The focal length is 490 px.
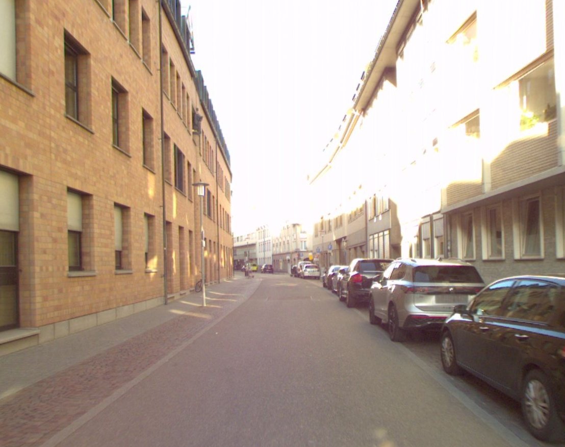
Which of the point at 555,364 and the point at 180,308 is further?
the point at 180,308

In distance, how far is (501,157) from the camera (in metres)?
12.3

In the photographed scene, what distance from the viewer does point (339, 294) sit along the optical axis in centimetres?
2301

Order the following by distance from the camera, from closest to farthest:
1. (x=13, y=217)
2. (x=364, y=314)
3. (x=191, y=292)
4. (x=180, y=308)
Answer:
(x=13, y=217) < (x=364, y=314) < (x=180, y=308) < (x=191, y=292)

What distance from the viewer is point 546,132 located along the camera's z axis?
10.7m

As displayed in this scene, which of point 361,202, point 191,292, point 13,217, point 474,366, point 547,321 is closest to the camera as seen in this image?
point 547,321

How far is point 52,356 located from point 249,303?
10.3m

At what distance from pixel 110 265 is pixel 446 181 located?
10.8m

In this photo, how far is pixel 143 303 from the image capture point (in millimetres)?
16955

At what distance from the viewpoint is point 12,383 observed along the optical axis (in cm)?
691

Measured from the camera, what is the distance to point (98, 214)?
13.5m

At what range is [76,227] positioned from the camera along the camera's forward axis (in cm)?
1279

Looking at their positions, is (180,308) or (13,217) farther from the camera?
(180,308)

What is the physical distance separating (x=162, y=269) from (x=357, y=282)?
8.14 metres

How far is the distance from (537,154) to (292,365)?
7.43 metres

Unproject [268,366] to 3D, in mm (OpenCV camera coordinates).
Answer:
(-205, 2073, 7060)

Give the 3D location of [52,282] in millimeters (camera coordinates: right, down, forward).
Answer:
(-5109, 1320, 10772)

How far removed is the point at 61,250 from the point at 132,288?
4.85m

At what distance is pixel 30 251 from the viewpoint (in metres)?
10.2

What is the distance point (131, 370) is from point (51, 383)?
115 centimetres

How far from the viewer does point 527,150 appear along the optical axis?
37.0 ft

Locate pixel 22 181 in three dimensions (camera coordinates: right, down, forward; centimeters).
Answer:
(-545, -83, 1028)
